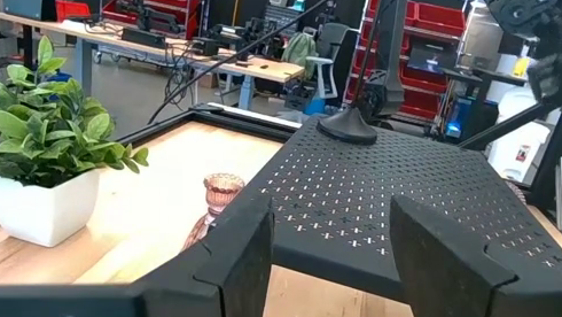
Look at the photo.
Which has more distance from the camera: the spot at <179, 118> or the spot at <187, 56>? The spot at <187, 56> is further away.
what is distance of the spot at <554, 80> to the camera Its depth is about 420 millimeters.
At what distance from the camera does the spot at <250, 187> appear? The camera is 247 millimeters from the spot at <250, 187>.
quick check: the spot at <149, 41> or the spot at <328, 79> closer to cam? The spot at <149, 41> is closer to the camera.
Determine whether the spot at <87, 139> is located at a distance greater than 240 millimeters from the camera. yes
